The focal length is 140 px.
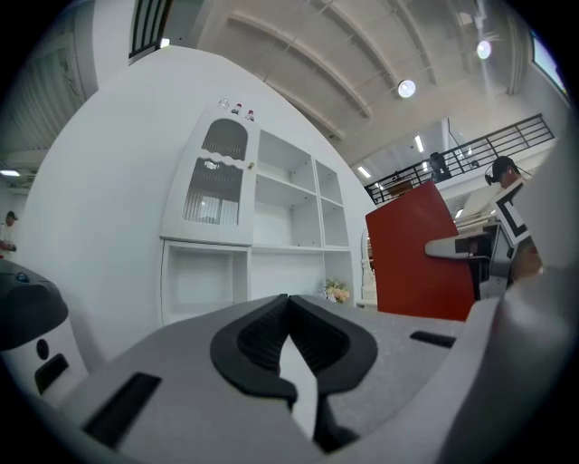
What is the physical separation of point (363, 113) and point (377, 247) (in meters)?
6.705

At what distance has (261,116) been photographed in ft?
3.390

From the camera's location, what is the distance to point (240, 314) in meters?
0.073

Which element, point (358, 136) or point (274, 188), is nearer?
point (274, 188)

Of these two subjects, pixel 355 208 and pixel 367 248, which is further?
pixel 355 208

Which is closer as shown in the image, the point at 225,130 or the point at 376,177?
the point at 225,130

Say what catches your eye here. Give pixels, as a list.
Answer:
- book [417,254]

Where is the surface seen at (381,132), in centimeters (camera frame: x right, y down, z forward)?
(374.5, -394.2, 420.4)

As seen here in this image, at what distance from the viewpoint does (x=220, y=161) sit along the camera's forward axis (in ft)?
1.518

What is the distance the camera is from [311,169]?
84.9 cm

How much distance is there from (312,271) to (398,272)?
79.1 centimetres

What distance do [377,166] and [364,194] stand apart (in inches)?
185.04

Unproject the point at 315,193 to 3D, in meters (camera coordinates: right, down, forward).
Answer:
(0.156, -0.216, 0.786)

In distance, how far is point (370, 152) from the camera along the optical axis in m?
4.686

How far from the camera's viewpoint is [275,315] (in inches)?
3.38

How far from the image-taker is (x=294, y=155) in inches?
33.70

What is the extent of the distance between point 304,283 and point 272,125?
54.73 inches

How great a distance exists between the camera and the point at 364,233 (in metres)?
1.643
